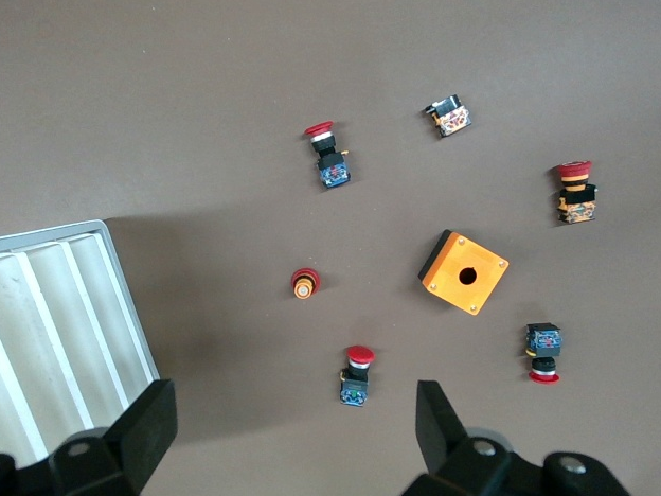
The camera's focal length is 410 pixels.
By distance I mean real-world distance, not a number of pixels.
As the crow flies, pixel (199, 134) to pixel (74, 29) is 0.195 meters.
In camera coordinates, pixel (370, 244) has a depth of 0.551 meters.
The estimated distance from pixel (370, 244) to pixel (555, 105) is 0.291 meters.
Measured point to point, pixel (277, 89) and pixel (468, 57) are 0.241 meters apart.
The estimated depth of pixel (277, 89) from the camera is 0.518 meters.
